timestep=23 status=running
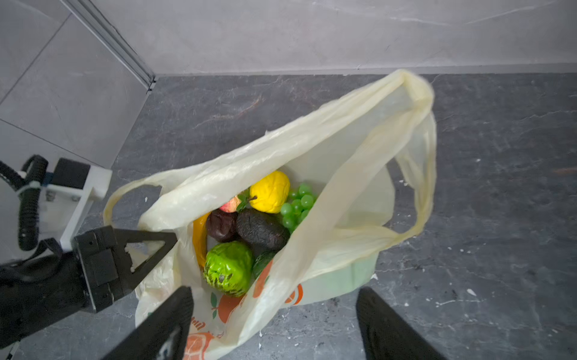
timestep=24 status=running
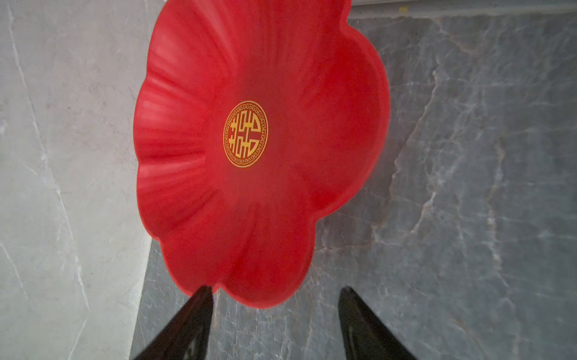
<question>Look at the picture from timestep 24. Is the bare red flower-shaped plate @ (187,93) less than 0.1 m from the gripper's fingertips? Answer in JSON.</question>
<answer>{"value": false}</answer>
